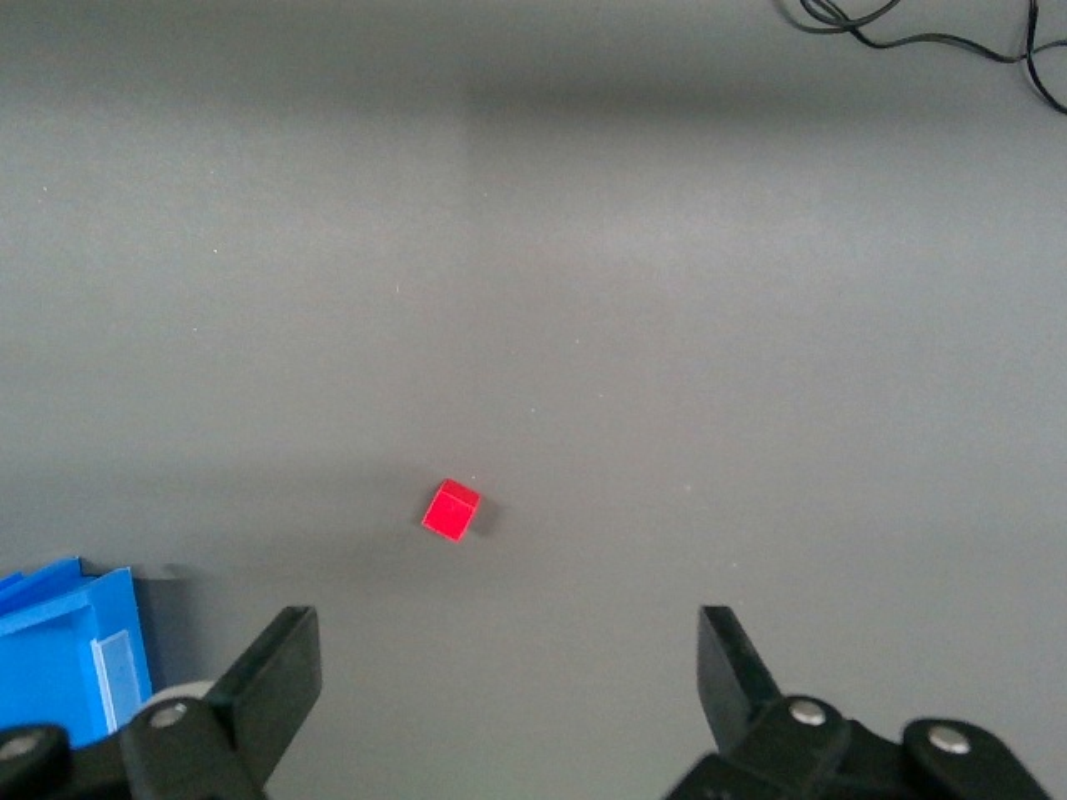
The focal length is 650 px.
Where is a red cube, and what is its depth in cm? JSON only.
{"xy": [454, 507], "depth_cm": 55.1}
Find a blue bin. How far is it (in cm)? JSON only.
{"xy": [72, 645], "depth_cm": 59.0}
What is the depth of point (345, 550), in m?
0.592
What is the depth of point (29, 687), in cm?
59.7
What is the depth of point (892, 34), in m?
0.523
